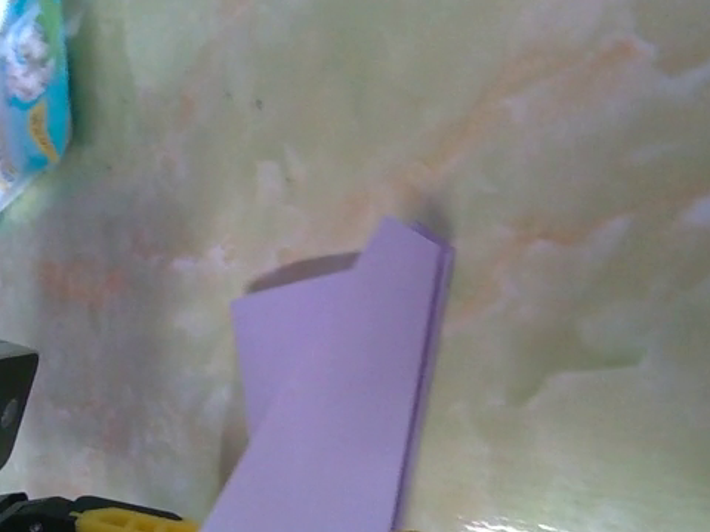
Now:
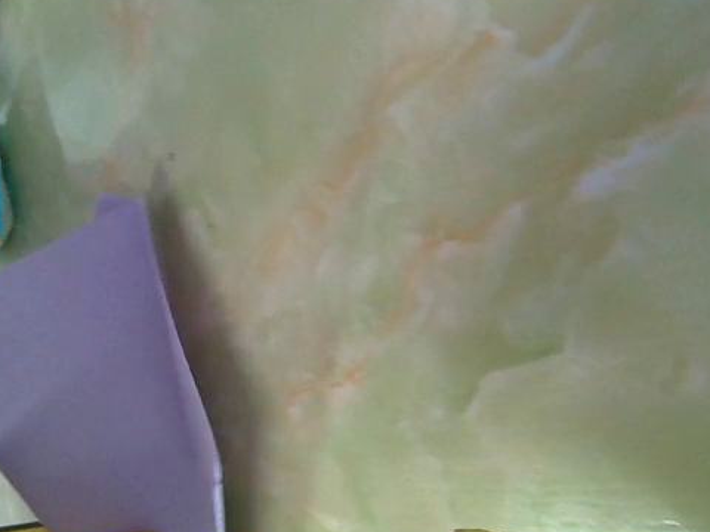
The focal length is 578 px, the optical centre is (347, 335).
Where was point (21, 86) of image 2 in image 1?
[102, 3]
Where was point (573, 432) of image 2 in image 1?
[632, 441]
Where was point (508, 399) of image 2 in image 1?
[571, 400]
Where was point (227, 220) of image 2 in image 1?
[307, 178]
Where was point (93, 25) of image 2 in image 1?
out of view
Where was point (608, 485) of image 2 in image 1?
[657, 496]
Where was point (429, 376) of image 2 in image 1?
[495, 365]
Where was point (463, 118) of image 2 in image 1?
[583, 124]
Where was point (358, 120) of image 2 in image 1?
[470, 105]
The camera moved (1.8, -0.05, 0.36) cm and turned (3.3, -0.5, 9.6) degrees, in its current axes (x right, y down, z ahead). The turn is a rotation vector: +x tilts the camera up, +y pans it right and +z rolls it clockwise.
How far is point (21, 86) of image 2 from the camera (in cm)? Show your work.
Match in image 1: (102, 3)
Lens distortion: small
With the camera's turn undone = (102, 3) rotated by (-3.3, 0.5, -9.6) degrees = (67, 90)
Shift in x = 67 - 21 = 46 px
Pixels from centre = 67 - 347 = -280 px
Depth = (focal length · move right - pixels from centre · move ahead) / shift = (578 · 1.8 - (-280) · 0.36) / 46 = (1040.4 - (-100.8)) / 46 = 1141.2 / 46 = 24.8 cm
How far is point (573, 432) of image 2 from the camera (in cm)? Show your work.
Match in image 1: (632, 441)
Lens distortion: small
With the camera's turn undone = (632, 441) rotated by (-3.3, 0.5, -9.6) degrees = (658, 426)
Shift in x = 658 - 573 = 85 px
Pixels from centre = 658 - 347 = 311 px
Depth = (focal length · move right - pixels from centre · move ahead) / shift = (578 · 1.8 - 311 · 0.36) / 85 = (1040.4 - 111.96) / 85 = 928.44 / 85 = 10.9 cm
